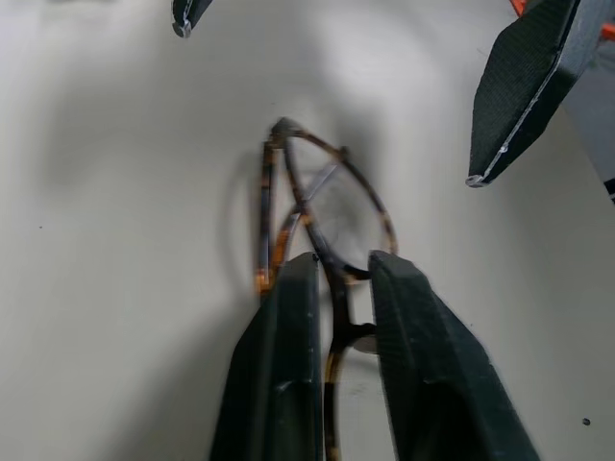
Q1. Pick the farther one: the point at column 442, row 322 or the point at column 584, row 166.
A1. the point at column 584, row 166

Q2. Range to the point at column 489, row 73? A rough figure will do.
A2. approx. 11 centimetres

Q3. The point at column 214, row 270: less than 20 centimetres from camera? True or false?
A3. true

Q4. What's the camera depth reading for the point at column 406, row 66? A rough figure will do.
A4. approx. 19 centimetres

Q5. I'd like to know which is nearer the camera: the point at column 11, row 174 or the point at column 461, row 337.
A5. the point at column 461, row 337

